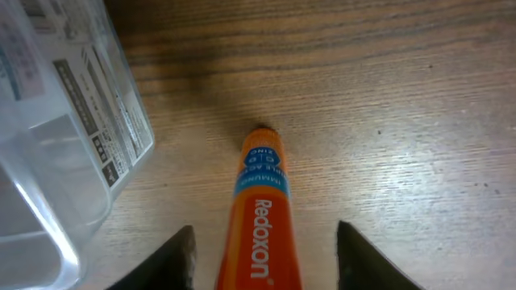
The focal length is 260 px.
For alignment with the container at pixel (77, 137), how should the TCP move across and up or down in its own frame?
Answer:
left 0.069 m / up 0.032 m
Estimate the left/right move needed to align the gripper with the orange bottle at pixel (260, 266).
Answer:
right 0.002 m
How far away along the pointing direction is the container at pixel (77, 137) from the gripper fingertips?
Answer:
0.020 m
